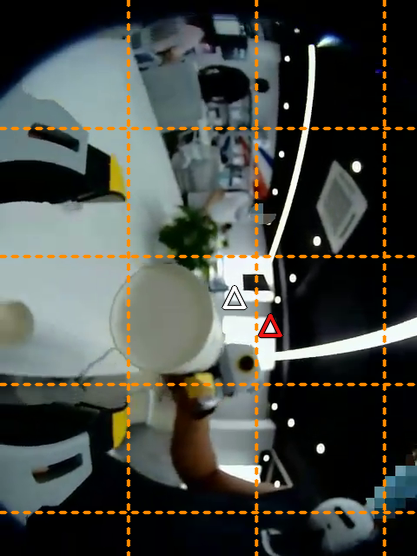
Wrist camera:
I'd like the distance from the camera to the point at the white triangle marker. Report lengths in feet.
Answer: 18.9 ft
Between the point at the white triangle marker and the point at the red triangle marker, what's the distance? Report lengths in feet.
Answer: 4.6 ft
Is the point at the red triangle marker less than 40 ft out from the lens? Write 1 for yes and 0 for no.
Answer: 1
